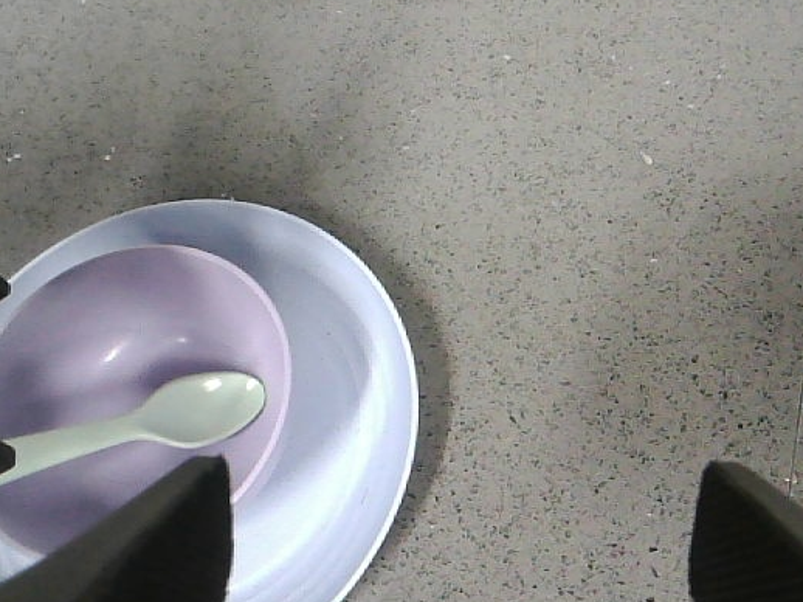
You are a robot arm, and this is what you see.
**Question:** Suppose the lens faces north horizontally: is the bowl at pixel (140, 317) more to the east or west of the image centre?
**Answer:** west

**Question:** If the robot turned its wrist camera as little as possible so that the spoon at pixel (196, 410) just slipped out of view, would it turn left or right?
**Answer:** right

